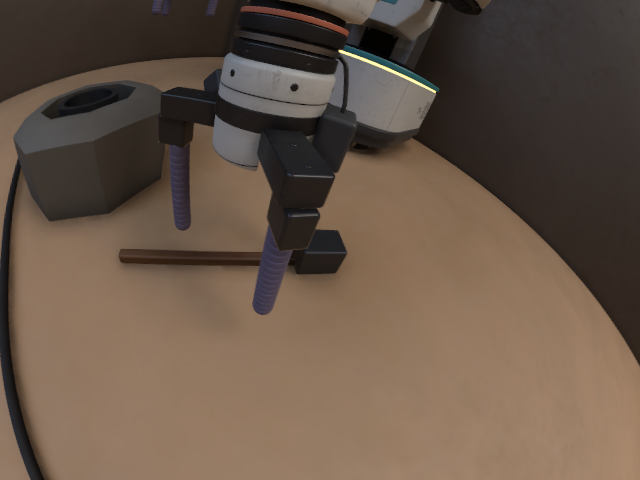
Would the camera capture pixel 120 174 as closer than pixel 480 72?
Yes

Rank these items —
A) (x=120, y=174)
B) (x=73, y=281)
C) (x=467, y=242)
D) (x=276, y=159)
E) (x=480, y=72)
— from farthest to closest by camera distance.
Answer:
(x=480, y=72)
(x=467, y=242)
(x=120, y=174)
(x=73, y=281)
(x=276, y=159)

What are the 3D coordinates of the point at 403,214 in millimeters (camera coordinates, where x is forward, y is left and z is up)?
(487, -168, 51)

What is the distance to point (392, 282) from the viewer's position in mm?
343

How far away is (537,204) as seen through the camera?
79.0 cm

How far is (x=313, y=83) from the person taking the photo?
0.363 feet

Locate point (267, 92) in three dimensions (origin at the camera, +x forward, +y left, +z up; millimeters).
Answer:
(107, 26, 72)

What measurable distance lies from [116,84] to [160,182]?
21.7 centimetres

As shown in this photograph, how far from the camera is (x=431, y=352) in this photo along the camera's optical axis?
27.6 centimetres

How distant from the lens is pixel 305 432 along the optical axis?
0.581ft

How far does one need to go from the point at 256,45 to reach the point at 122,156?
0.270 m

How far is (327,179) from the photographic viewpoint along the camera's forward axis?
103 mm

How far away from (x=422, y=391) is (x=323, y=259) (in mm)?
195

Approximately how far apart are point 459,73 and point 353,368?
3.621 feet

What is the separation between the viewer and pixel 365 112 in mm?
537

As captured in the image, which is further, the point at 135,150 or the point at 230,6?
the point at 230,6

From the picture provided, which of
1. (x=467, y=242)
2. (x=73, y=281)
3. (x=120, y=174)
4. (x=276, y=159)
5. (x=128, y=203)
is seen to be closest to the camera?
(x=276, y=159)

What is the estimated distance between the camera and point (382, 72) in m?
0.466

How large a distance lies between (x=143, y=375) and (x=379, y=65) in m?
0.658

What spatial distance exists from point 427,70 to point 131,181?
1.105 meters

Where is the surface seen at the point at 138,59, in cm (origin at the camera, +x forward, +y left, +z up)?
(92.3, 105.5, 104.9)

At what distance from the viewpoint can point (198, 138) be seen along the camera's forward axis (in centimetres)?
45.9
